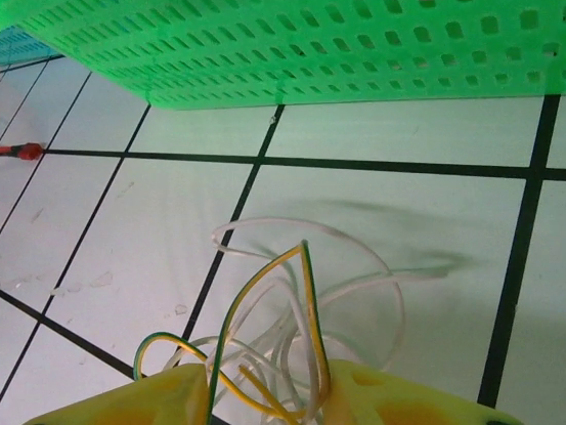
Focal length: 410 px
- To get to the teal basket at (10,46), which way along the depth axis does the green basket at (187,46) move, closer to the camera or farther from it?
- Farther
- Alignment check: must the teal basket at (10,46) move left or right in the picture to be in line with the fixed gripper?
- Right
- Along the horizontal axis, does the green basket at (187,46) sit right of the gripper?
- No
